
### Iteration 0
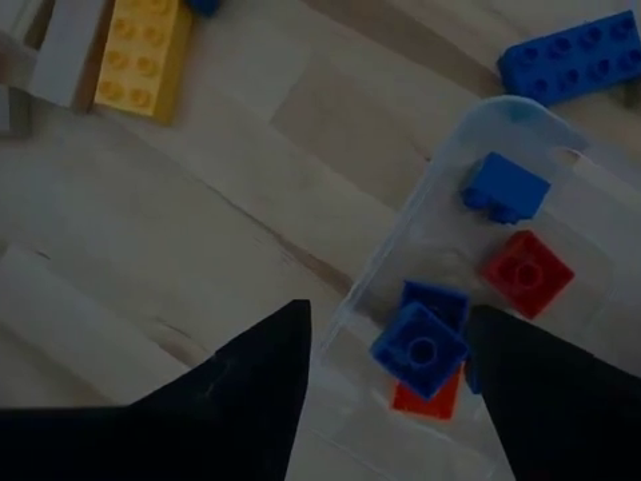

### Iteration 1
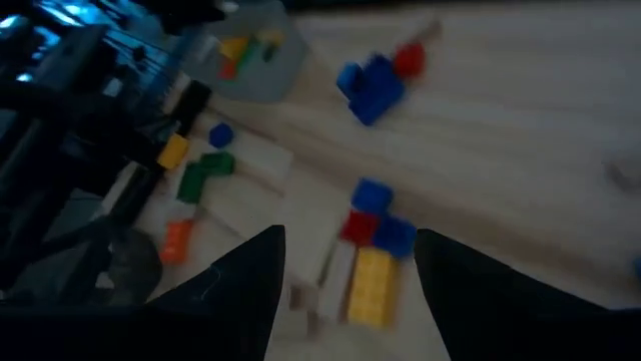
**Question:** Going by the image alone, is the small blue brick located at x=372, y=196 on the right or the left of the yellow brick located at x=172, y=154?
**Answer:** Right

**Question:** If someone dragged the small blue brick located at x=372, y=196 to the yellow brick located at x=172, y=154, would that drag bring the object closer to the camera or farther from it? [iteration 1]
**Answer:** Farther

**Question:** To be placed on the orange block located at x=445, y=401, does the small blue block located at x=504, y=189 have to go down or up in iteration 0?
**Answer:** Down

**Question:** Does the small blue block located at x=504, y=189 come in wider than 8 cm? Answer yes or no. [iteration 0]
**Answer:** No

